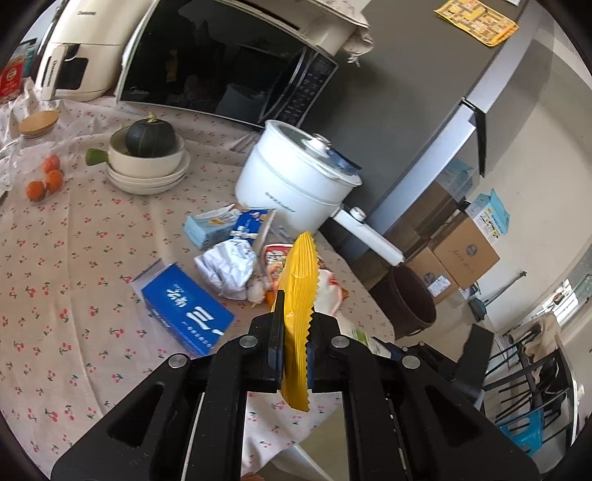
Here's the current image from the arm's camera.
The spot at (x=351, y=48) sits 40 cm from the camera.
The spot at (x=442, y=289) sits 110 cm from the camera.
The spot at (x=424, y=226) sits 86 cm from the camera.
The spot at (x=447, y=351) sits 109 cm from the camera.
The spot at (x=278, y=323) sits 9 cm from the camera.
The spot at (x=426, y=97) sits 45 cm from the camera.
